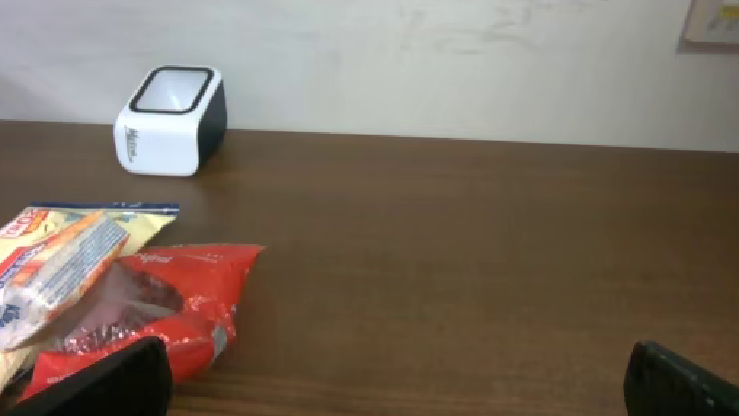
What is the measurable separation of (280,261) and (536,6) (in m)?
0.42

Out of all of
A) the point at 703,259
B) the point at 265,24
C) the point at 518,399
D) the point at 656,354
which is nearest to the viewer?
the point at 656,354

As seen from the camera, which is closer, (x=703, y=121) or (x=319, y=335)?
(x=319, y=335)

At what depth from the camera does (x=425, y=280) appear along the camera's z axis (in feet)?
1.24

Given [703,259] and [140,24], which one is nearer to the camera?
[703,259]

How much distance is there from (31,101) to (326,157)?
1.358 ft

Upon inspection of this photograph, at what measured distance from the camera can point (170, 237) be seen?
1.396ft

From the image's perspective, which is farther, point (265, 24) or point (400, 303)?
point (265, 24)

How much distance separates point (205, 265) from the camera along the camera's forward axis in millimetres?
330

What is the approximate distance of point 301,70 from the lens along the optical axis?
59.8cm

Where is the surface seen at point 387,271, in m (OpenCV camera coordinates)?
(0.016, 0.051, 0.387)

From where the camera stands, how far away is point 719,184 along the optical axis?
1.728 ft

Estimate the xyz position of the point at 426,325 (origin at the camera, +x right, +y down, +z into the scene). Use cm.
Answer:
(4.1, 8.3, 33.7)

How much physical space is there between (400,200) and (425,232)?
0.06m

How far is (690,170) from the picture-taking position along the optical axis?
1.822 ft

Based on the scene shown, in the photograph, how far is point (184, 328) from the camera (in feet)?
0.84

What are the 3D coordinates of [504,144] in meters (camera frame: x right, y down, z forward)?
(0.177, -0.083, 0.608)

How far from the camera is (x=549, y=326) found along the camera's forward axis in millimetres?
335

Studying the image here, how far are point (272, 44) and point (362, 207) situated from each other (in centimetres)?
25.6

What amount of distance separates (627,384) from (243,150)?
539 millimetres

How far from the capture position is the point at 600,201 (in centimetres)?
49.0

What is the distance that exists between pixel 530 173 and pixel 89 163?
502 mm

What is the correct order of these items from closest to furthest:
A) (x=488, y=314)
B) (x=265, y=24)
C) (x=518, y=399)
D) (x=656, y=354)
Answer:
(x=656, y=354)
(x=518, y=399)
(x=488, y=314)
(x=265, y=24)
